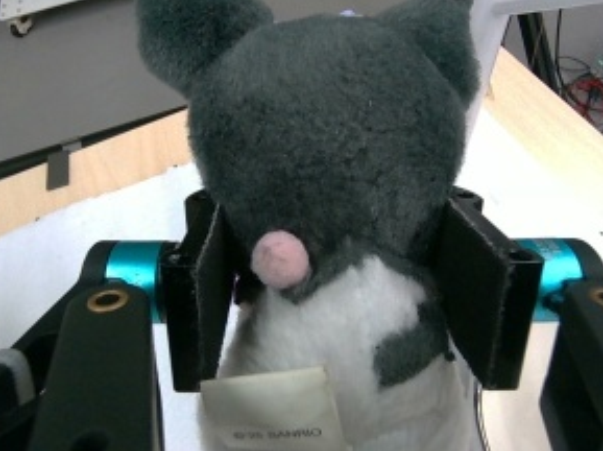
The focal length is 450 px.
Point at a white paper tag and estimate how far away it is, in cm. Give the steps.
Pixel: (270, 410)
Edge pixels: (212, 423), (335, 409)
Span in the image = √((335 − 212)² + (423 − 409)²) = 124 px
Actual span ≈ 2.1 cm
Depth = focal length × actual span / span in the image = 450 × 2.1 / 124 = 7.6 cm
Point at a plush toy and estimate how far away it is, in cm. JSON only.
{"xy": [328, 95], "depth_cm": 8.3}
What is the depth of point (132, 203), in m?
0.370
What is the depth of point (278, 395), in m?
0.074
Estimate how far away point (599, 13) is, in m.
1.344
